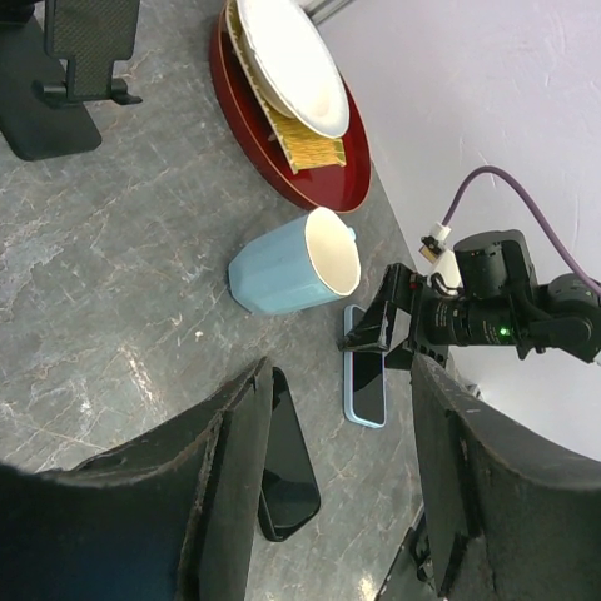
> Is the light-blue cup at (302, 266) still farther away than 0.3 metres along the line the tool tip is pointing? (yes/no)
no
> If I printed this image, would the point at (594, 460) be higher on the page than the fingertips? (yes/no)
no
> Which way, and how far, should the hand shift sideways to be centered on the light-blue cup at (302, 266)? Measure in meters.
left: 0.03
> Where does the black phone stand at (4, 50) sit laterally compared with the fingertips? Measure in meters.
left: 0.24
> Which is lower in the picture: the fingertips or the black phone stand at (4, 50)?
the fingertips
